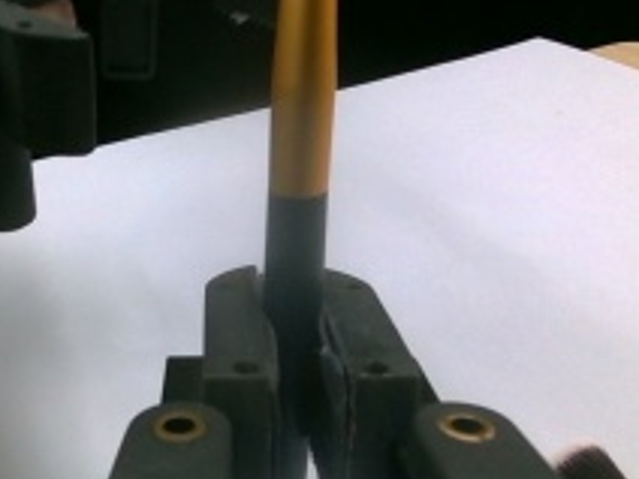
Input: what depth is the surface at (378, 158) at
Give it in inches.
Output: 17.9 inches
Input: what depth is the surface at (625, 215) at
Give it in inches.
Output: 14.9 inches
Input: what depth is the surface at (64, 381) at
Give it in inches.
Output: 11.4 inches
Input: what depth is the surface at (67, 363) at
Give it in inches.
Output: 11.8 inches
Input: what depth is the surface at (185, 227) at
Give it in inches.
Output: 15.7 inches
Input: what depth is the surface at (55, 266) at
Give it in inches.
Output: 14.6 inches
